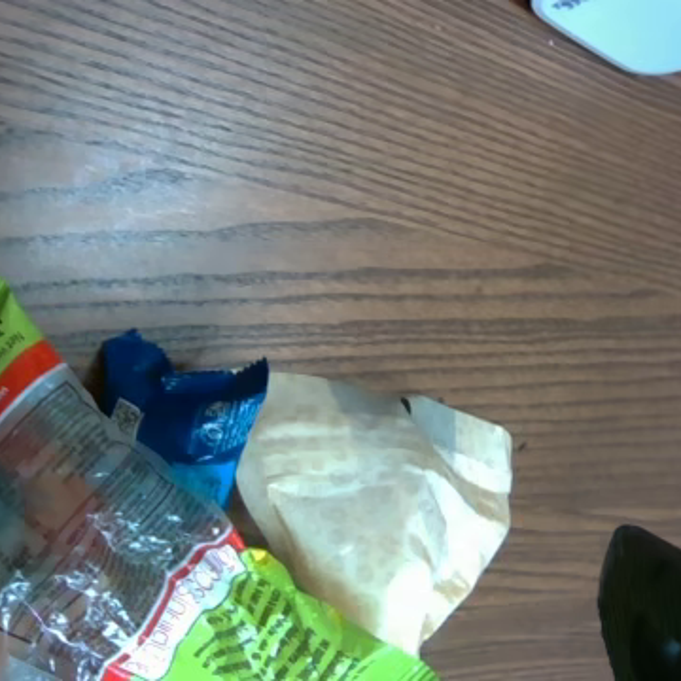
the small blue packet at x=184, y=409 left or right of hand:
left
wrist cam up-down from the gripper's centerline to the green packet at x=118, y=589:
57 mm down
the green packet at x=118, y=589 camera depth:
162 mm
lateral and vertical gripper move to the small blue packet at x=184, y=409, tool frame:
24 mm to the left, then 25 mm down
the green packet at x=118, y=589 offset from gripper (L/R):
39 mm to the left
